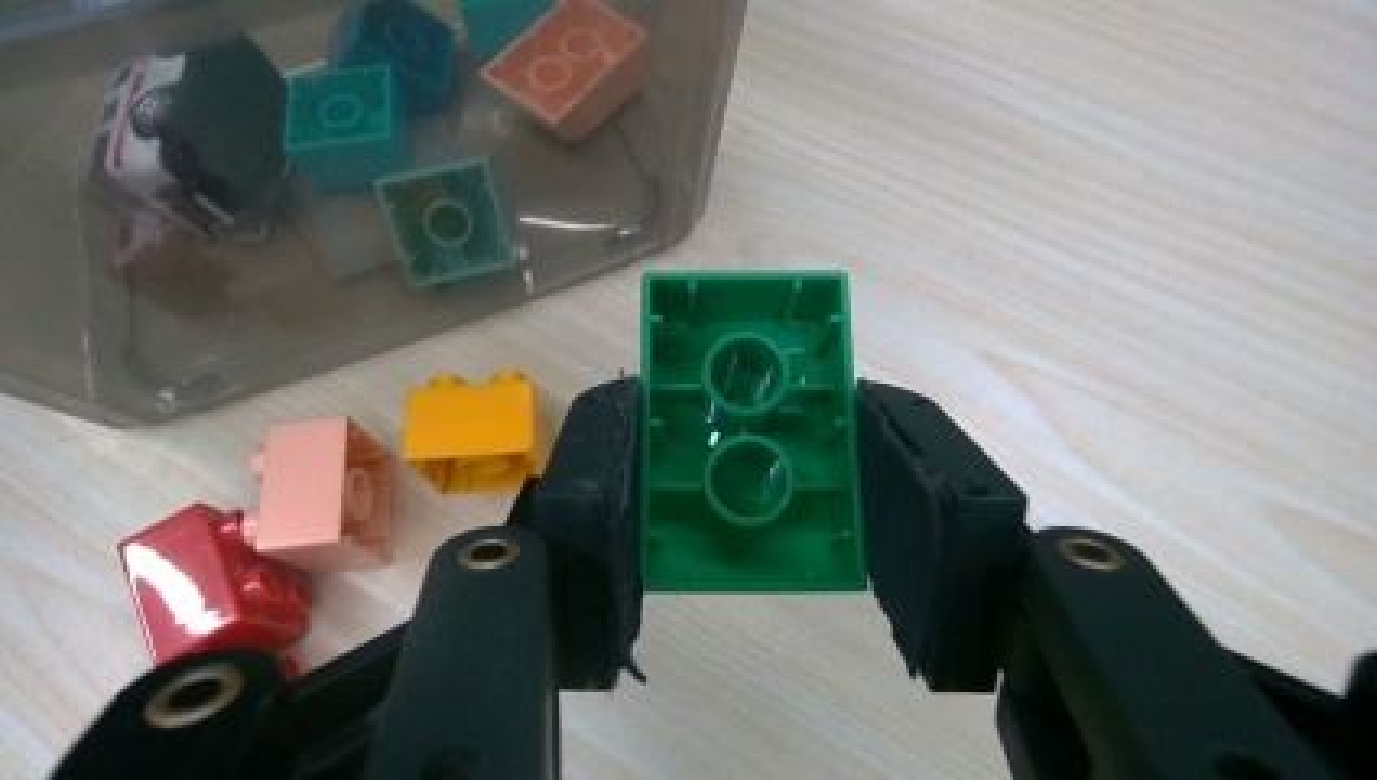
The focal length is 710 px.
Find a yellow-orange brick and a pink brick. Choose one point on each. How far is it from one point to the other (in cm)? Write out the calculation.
Yellow-orange brick: at (475, 430), depth ≈ 17.1 cm
Pink brick: at (326, 489), depth ≈ 16.5 cm
Gap across the image ≈ 3.6 cm
Depth gap = 17.1 - 16.5 = 0.6 cm
Distance = √(gap across the image² + depth gap²) = √(3.6² + 0.6²) = 3.6 cm
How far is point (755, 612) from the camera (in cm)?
18.4
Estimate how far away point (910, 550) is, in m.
0.077
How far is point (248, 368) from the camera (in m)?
0.192
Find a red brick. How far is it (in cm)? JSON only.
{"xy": [209, 583], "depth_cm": 15.6}
